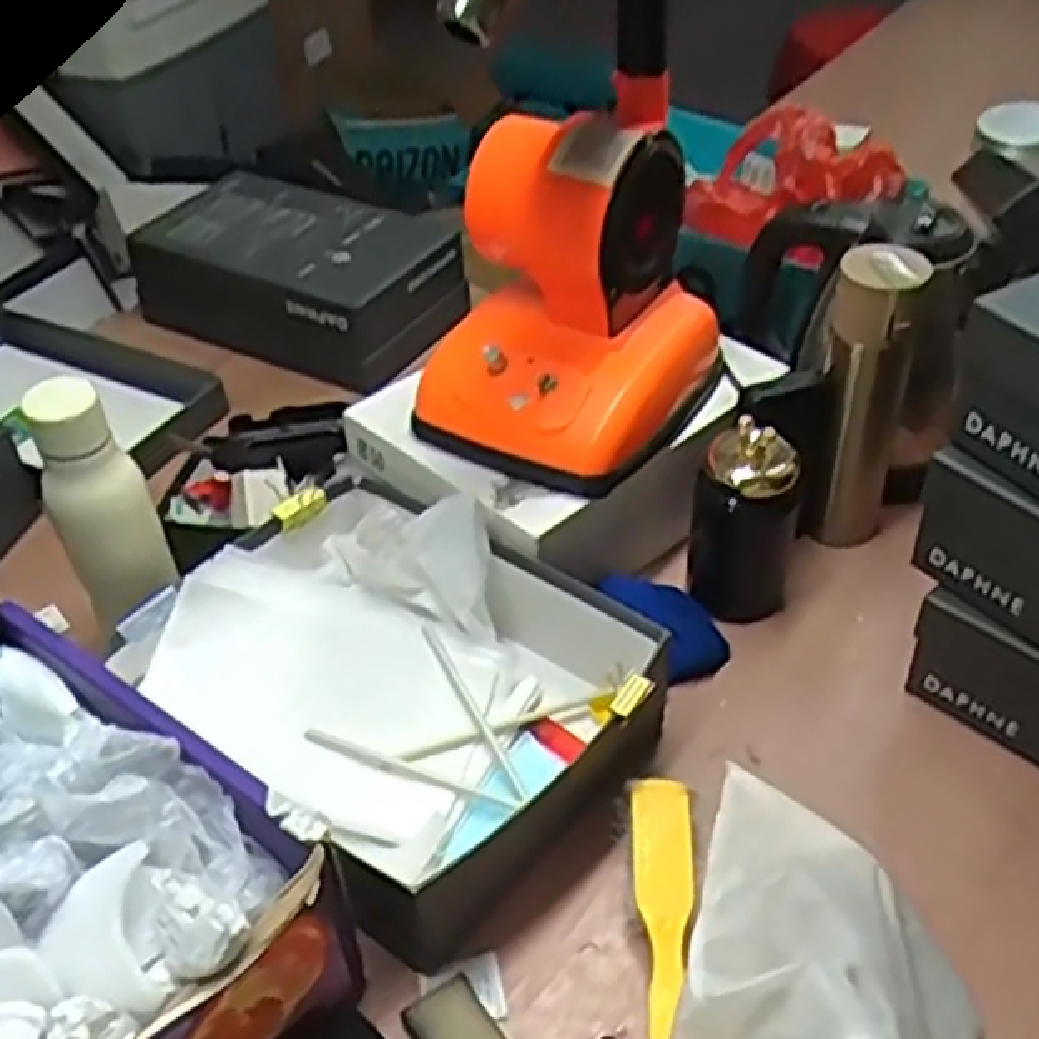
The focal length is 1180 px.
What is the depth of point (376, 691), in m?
0.758
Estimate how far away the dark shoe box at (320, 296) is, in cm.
120.1
